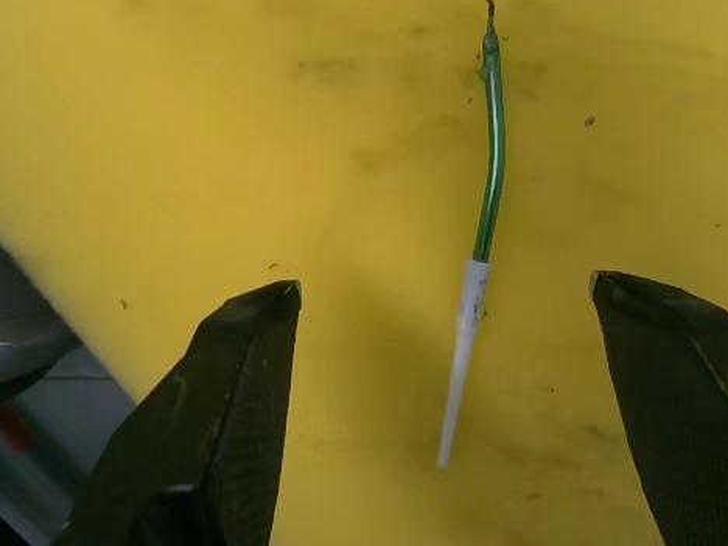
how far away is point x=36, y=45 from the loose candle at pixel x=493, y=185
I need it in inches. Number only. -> 3.9
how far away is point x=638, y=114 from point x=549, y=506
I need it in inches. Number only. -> 3.4
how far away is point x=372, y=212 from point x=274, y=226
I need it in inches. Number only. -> 0.8
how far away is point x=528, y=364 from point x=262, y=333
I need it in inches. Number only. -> 2.6
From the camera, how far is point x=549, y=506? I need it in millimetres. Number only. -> 133
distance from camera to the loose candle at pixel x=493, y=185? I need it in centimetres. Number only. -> 12.3
